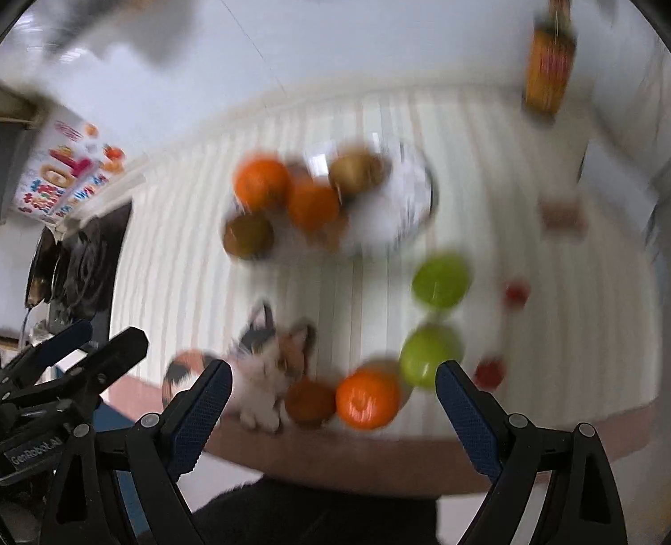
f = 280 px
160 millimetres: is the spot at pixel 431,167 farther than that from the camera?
yes
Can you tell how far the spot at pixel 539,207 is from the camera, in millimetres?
261 millimetres from the camera.
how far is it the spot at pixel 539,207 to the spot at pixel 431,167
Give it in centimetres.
approx 14.6 centimetres
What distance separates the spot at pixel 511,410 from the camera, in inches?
8.7 inches.
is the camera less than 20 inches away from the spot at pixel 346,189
yes
